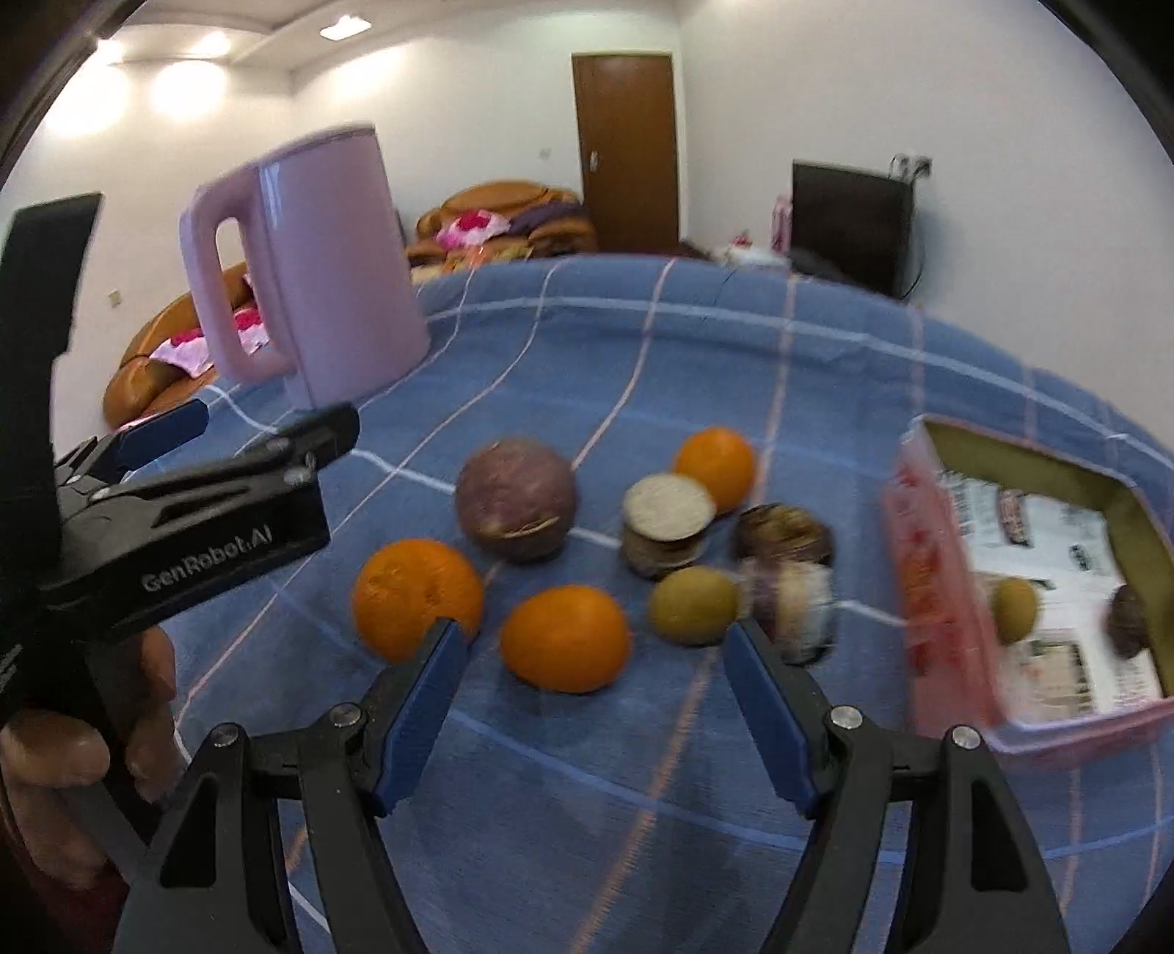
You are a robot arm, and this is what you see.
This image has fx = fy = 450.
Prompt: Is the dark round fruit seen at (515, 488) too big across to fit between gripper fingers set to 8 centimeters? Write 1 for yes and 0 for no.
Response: 0

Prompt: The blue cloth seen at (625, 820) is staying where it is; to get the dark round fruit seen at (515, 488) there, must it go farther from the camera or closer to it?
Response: closer

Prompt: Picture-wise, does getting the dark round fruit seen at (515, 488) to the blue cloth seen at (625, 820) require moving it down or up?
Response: down

